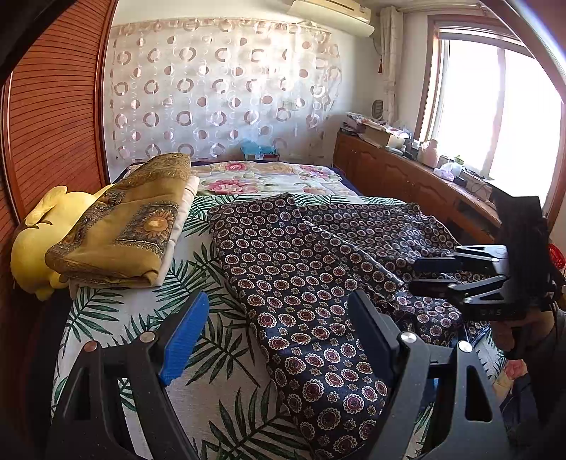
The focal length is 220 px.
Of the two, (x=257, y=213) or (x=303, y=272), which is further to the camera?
(x=257, y=213)

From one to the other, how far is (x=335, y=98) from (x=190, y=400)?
236.5 centimetres

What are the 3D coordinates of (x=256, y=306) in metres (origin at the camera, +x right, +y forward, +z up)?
(-0.018, 0.183, -0.059)

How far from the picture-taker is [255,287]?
8.08 inches

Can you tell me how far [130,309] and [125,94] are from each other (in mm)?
2071

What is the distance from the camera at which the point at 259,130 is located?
73.49 inches

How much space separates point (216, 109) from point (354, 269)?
6.317ft

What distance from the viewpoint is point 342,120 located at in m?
1.970

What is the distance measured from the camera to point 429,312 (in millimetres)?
191

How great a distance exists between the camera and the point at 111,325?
157 mm

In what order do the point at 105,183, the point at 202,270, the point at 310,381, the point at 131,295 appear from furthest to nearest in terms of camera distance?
1. the point at 105,183
2. the point at 202,270
3. the point at 131,295
4. the point at 310,381

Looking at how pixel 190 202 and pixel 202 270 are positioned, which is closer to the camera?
pixel 202 270

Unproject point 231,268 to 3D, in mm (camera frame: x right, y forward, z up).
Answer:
(-48, 225, -31)

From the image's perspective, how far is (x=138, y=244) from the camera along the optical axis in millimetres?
199

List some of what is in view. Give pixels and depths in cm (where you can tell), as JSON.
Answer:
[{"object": "bed sheet", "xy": [219, 354], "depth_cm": 16.5}, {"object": "dark navy garment", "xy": [300, 268], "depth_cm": 23.9}, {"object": "wooden cabinet", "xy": [406, 180], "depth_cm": 138.2}, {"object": "yellow plush toy", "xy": [35, 240]}, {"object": "window", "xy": [495, 105]}, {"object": "folded mustard blanket", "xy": [131, 223], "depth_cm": 23.5}]

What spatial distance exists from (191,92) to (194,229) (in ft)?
5.938

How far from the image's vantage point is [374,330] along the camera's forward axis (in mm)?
77

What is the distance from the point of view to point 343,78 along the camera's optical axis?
169.9 cm
